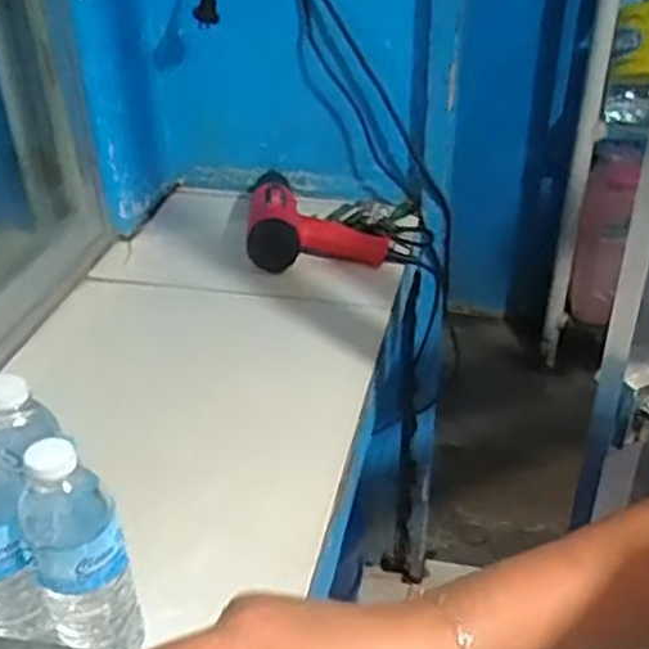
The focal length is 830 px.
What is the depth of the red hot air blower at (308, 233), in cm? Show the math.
Edge pixels: (250, 190), (379, 266)
Physical size ≈ 20.4 cm
Size in the image = √((379 − 250)² + (266 − 190)²) = 150 px
Distance from the camera = focal length × physical size / size in the image = 830 × 20.4 / 150 = 112.9 cm
